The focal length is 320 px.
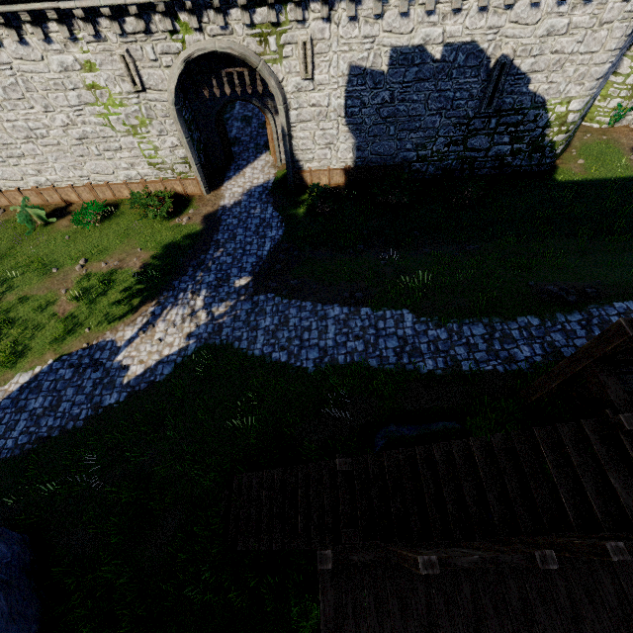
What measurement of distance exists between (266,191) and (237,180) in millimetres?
2174

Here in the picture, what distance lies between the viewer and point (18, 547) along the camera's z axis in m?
8.13

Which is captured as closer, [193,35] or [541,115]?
[193,35]

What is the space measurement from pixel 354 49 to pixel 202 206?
10.3 m

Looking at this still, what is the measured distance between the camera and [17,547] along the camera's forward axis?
26.6 feet

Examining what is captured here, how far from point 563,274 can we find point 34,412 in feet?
65.6

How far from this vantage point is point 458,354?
33.3 ft

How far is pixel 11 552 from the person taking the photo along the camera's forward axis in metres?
7.77

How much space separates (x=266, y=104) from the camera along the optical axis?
55.3ft

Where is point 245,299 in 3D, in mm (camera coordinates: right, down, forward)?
(-3071, -752, 13742)

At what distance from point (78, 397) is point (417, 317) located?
41.6ft

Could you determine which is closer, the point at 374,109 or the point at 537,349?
the point at 537,349

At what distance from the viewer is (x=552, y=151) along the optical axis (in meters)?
17.1

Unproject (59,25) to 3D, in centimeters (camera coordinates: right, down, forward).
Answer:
(-975, -1107, 1202)

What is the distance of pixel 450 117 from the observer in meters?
15.4

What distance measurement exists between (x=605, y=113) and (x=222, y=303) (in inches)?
1010

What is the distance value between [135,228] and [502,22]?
61.9 feet

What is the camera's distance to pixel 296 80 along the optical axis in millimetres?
13883

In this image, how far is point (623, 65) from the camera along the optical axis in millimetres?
17797

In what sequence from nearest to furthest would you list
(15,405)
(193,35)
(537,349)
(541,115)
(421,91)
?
(537,349), (15,405), (193,35), (421,91), (541,115)

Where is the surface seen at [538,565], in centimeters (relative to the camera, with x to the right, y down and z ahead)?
(191, 214, 272)

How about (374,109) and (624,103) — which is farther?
(624,103)

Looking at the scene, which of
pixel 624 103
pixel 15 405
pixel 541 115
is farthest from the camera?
pixel 624 103
